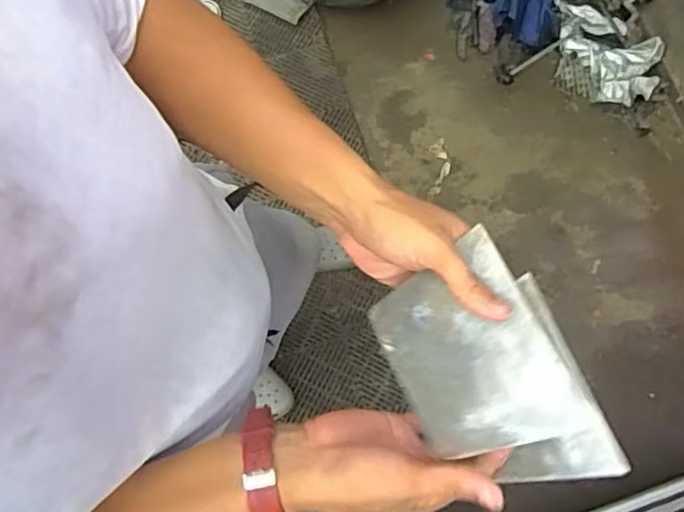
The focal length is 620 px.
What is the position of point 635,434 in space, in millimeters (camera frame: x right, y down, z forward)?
(718, 438, 1516)

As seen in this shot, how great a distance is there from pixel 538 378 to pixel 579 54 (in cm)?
154.8

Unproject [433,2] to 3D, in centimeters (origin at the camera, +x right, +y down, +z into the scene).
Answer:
(26.3, -72.9, 177.5)

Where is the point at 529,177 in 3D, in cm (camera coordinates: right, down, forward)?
(51.6, -21.8, 170.6)

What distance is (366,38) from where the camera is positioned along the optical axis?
5.816ft

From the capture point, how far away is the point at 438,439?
42.2 centimetres

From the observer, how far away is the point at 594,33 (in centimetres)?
170.2

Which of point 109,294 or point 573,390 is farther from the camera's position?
point 573,390

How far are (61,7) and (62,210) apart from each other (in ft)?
0.324

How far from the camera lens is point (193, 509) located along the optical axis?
416 millimetres

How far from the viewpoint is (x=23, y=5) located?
271 millimetres

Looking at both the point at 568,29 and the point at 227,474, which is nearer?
the point at 227,474

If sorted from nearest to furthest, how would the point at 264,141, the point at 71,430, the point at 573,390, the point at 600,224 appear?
the point at 71,430 → the point at 573,390 → the point at 264,141 → the point at 600,224

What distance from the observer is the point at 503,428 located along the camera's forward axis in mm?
407

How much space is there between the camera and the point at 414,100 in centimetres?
171.0

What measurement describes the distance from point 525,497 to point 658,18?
4.287 feet

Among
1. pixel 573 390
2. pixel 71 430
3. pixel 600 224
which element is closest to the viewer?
pixel 71 430

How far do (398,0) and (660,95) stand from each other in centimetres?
77.1

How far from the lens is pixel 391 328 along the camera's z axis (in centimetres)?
43.5

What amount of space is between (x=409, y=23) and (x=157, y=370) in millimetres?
1603

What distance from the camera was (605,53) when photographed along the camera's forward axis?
1.697 m

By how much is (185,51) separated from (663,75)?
163.3 cm

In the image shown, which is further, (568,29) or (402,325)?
(568,29)
